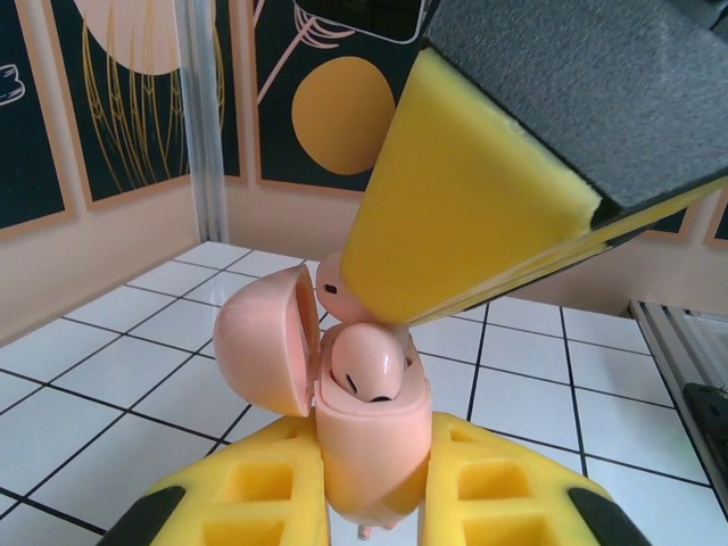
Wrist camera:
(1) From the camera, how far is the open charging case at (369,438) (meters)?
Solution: Roughly 0.074 m from the viewpoint.
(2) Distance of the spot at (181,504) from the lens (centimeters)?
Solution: About 6.5 cm.
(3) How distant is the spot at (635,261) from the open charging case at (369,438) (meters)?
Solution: Just about 0.705 m.
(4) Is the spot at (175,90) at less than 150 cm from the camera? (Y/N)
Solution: Y.
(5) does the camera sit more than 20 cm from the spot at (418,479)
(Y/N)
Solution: N.
